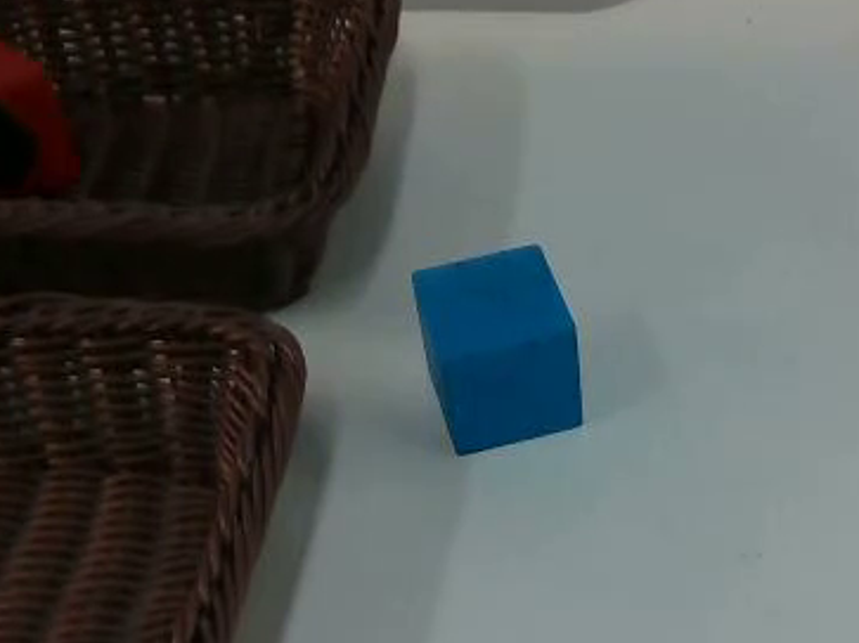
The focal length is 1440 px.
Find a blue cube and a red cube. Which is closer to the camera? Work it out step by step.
Blue cube: at (498, 348), depth ≈ 49.1 cm
Red cube: at (17, 88), depth ≈ 56.4 cm
Comparison: 49.1 < 56.4
Answer: blue cube
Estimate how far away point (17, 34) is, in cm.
64.3
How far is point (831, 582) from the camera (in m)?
0.481
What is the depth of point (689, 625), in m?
0.472
